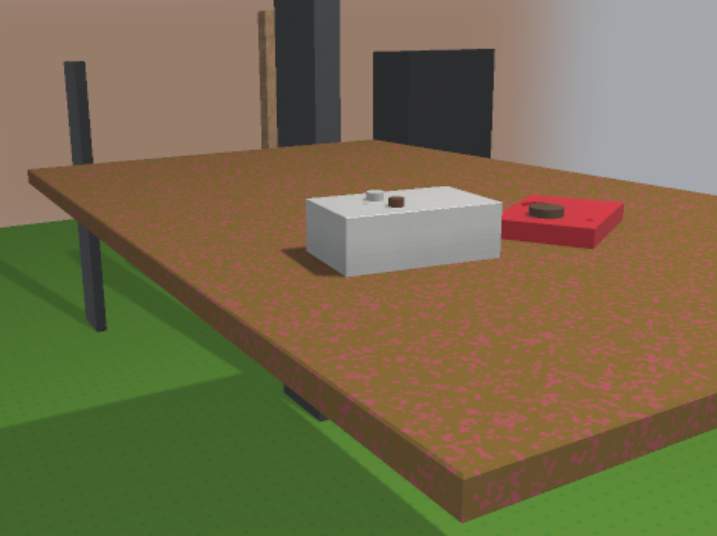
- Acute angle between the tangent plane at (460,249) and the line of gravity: 0°
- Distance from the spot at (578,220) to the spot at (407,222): 24 centimeters
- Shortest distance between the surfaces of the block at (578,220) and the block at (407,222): 4 centimeters
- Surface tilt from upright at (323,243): 0°
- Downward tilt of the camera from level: 16°
